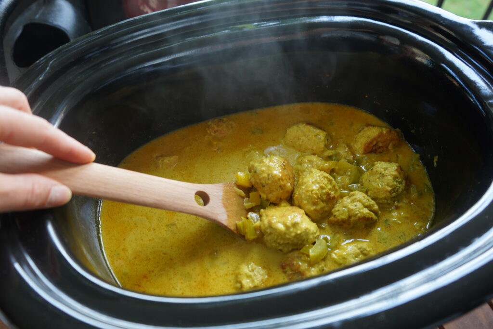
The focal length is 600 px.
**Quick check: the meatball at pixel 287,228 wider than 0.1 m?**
no

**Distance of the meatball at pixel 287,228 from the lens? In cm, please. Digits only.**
40.1

